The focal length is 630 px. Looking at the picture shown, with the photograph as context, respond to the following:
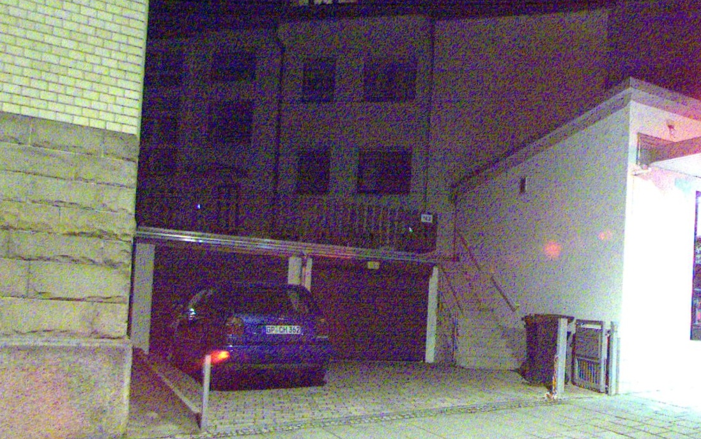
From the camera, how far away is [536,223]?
11.5 meters

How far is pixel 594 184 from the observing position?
9463 mm

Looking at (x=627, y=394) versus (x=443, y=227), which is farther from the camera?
(x=443, y=227)

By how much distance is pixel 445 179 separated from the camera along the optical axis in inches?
691

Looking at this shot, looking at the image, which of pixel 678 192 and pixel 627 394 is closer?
pixel 627 394

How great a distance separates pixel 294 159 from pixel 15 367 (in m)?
17.2

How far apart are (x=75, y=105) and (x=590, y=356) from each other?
277 inches

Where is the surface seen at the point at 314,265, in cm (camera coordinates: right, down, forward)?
(-71, 92, 1309)

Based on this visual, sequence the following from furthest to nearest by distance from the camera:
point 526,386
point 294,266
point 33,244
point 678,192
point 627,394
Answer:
1. point 294,266
2. point 678,192
3. point 526,386
4. point 627,394
5. point 33,244

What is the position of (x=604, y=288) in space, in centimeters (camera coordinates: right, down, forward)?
(374, 97, 889)

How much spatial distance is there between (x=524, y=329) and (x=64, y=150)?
6.85m

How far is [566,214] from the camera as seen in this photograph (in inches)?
406

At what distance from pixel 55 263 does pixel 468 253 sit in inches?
432

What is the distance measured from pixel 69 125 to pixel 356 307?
8302 mm

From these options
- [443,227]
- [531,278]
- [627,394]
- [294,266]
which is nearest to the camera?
[627,394]

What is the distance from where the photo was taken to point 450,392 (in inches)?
316

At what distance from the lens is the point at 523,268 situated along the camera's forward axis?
1185 cm

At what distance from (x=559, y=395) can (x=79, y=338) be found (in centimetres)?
557

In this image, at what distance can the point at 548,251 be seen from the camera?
10.8m

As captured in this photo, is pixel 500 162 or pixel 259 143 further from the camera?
pixel 259 143

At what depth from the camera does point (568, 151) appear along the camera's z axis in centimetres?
1044

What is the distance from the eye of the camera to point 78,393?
5571mm

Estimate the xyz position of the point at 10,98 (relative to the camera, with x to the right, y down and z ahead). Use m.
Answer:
(-2.78, -0.93, 5.64)
